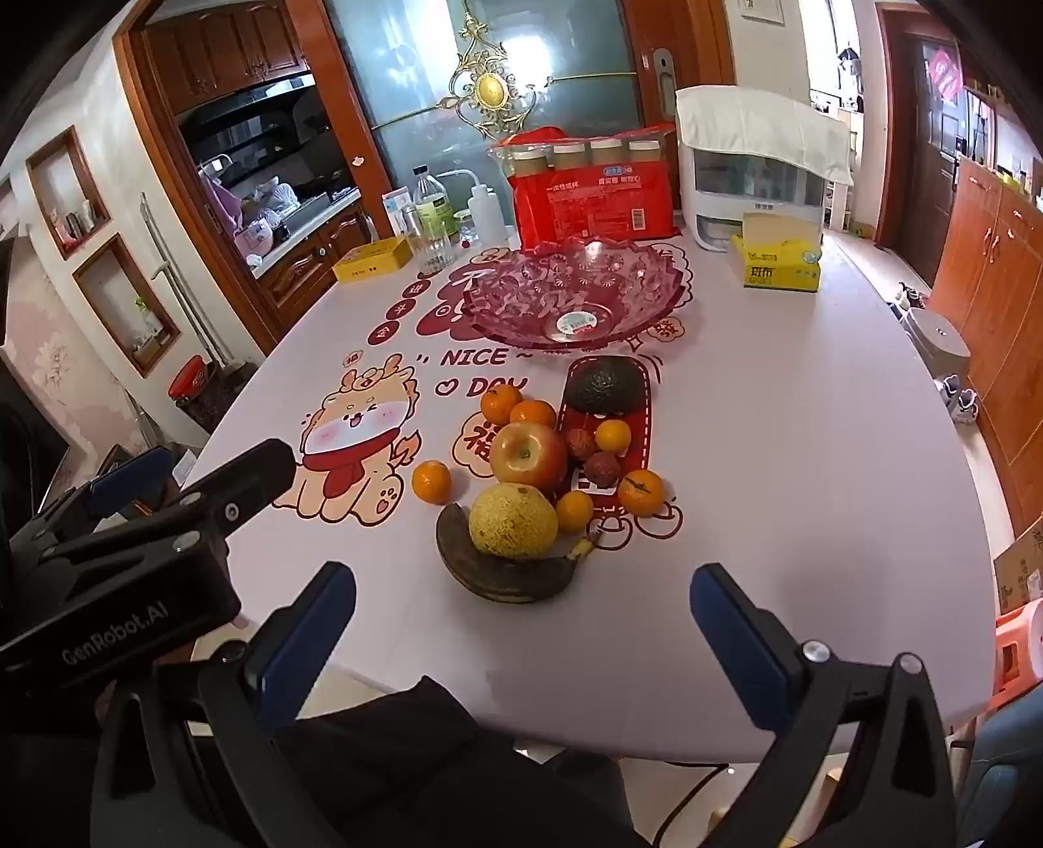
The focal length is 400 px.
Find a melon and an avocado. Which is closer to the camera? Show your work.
Melon: at (514, 520), depth ≈ 27.7 cm
Avocado: at (603, 385), depth ≈ 36.8 cm
Comparison: 27.7 < 36.8
Answer: melon
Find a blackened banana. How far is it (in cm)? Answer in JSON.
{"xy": [509, 575], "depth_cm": 29.4}
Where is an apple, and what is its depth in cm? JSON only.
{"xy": [528, 455], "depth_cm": 33.3}
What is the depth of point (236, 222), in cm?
114.1
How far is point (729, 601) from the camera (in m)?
0.09
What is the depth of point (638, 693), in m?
0.24
